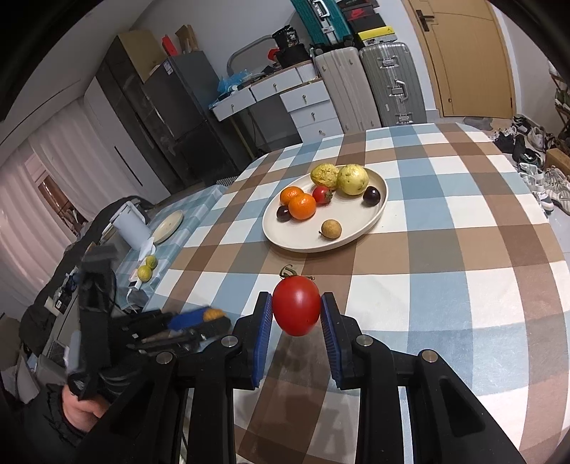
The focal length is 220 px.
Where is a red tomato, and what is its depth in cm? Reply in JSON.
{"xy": [296, 309], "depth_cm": 11.4}
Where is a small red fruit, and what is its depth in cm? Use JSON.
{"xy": [322, 195], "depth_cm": 33.0}
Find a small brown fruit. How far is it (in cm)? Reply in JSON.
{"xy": [331, 228], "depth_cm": 27.4}
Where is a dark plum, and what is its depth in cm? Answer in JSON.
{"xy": [283, 213], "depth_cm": 34.9}
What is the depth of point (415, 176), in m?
0.313
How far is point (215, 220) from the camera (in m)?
0.490
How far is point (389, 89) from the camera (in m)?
1.076
